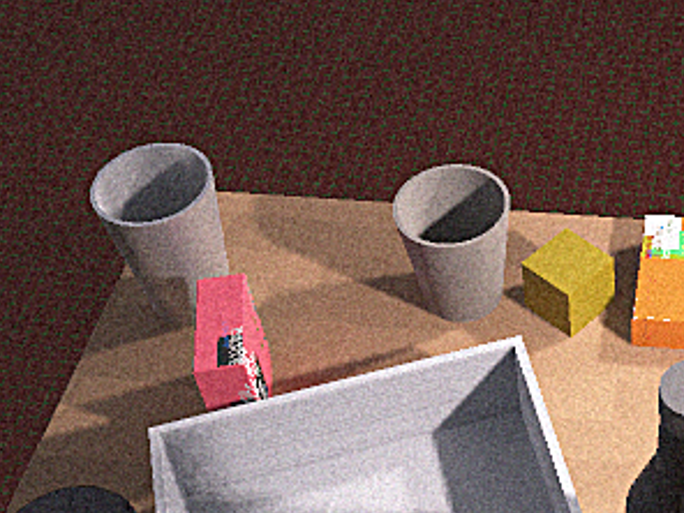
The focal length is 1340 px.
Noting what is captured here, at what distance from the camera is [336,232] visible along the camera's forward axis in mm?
972

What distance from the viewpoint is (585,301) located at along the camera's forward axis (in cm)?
85.8

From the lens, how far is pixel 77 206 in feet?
7.379

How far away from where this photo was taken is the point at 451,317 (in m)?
0.893

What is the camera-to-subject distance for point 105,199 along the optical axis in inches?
35.03

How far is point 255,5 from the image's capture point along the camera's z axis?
2.558 metres

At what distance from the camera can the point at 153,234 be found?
0.855 metres

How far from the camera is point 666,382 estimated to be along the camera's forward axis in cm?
55.1

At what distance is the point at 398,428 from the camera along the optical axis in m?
0.824
